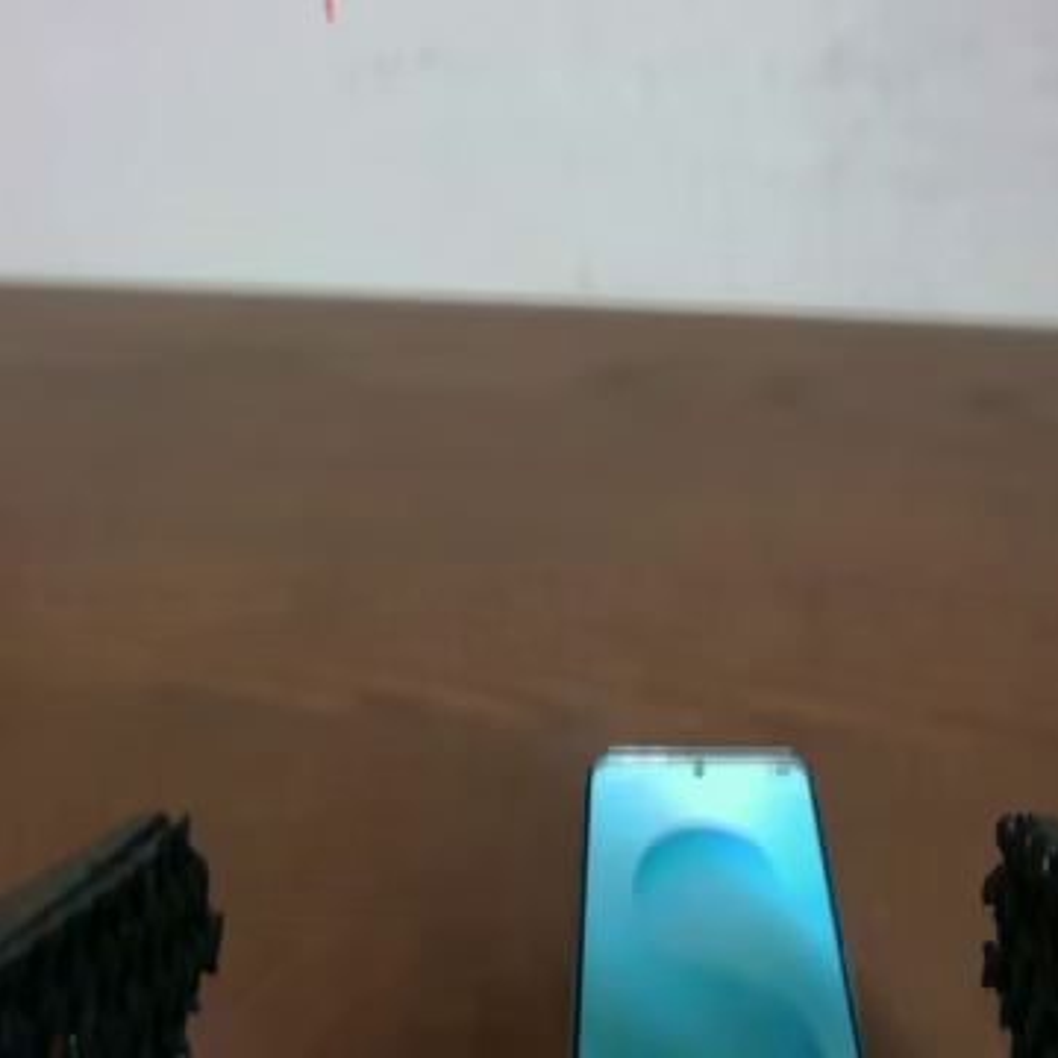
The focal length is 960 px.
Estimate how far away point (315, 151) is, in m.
0.564
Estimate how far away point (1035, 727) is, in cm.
32.3
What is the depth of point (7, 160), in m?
0.583
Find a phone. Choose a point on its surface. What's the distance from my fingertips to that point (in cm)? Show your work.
Where the fingertips would meet: at (606, 867), depth ≈ 9.5 cm
Phone: at (715, 968), depth ≈ 24.2 cm
Ahead = object depth - fingertip depth = 24.2 - 9.5 = 14.7 cm
Right of the fingertips ≈ 2.6 cm
Down from the fingertips ≈ 7.8 cm
Distance = √(ahead² + right² + down²) = √(14.7² + 2.6² + 7.8²) = 16.8 cm
